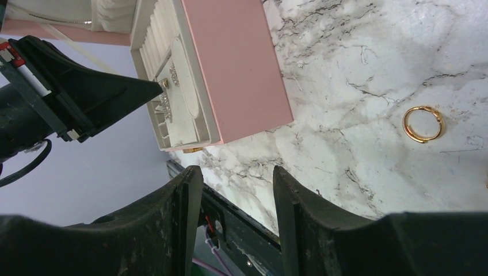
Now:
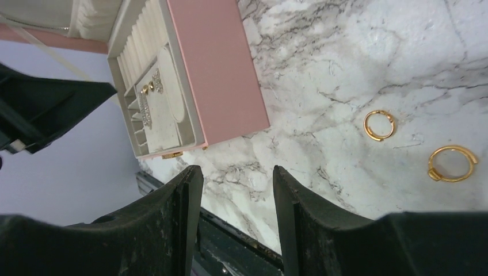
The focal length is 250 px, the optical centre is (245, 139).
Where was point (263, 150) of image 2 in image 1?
[286, 146]
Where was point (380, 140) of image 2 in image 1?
[423, 141]
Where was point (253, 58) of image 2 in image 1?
[275, 45]
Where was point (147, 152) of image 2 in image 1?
[169, 145]
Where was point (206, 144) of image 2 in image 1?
[222, 142]
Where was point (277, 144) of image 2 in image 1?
[301, 140]
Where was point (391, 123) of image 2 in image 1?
[439, 122]
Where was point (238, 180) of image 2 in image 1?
[261, 176]
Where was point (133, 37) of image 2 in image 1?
[152, 28]
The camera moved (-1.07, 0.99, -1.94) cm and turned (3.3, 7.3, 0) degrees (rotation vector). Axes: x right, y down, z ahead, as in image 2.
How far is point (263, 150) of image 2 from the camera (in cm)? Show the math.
Same point in image 1: (286, 146)
Lens distortion: small
Corrected for the turn = (286, 146) rotated by (-3.3, -7.3, 0) degrees = (254, 160)
Parallax in y = 160 - 150 = 10 px
Pixels from centre = 160 - 139 = 21 px
Depth = (focal length × move down - pixels from centre × move ahead) / parallax = (250 × 0.99 - 21 × (-1.94)) / 10 = (247.5 - (-40.74)) / 10 = 288.24 / 10 = 28.8 cm
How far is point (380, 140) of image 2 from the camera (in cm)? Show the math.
Same point in image 1: (423, 141)
Lens distortion: small
Corrected for the turn = (423, 141) rotated by (-3.3, -7.3, 0) degrees = (379, 155)
Parallax in y = 155 - 140 = 15 px
Pixels from centre = 155 - 139 = 16 px
Depth = (focal length × move down - pixels from centre × move ahead) / parallax = (250 × 0.99 - 16 × (-1.94)) / 15 = (247.5 - (-31.04)) / 15 = 278.54 / 15 = 18.6 cm
